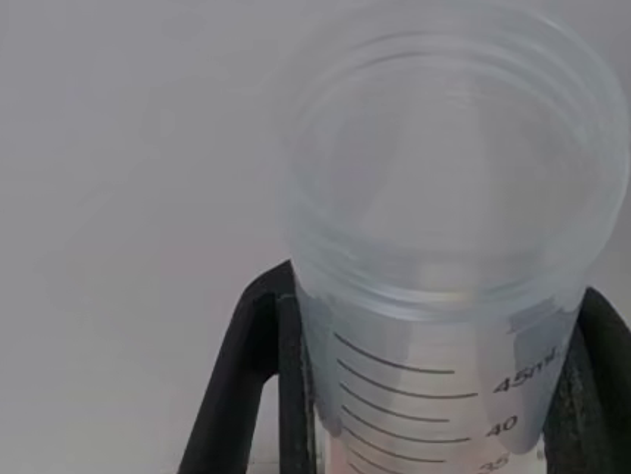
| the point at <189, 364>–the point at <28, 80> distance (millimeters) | 126 |
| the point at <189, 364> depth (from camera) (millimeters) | 341 |
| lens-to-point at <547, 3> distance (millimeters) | 252 |
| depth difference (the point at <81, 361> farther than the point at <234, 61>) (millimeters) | 80 |
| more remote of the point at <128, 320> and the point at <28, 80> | point at <128, 320> |
